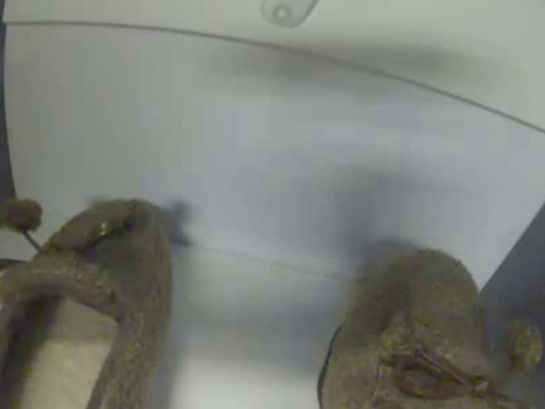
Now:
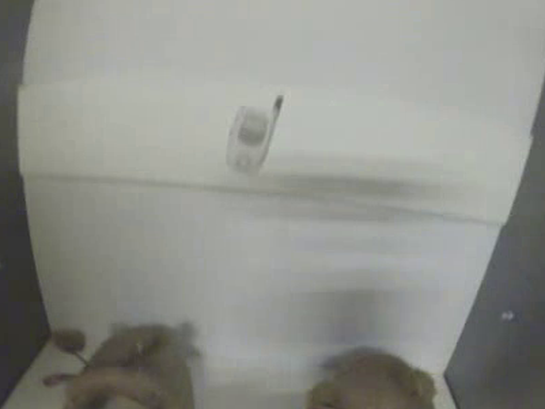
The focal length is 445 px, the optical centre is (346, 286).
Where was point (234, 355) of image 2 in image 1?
[230, 247]
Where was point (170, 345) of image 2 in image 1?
[149, 229]
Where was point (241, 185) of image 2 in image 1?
[273, 40]
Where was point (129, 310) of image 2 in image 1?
[112, 182]
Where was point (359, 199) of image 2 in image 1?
[420, 79]
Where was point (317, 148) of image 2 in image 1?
[381, 9]
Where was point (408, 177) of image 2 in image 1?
[486, 65]
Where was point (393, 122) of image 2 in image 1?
out of view
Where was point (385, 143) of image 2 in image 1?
[467, 19]
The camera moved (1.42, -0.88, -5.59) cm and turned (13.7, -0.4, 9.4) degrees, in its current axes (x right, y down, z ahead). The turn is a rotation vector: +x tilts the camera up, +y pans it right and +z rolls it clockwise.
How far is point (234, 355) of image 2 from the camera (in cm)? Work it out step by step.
Same point in image 1: (230, 247)
Lens distortion: too large to triangulate
Depth by eye ≈ 33.5 cm
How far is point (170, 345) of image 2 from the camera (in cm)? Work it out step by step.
Same point in image 1: (149, 229)
Lens distortion: too large to triangulate
Depth by eye ≈ 26.9 cm
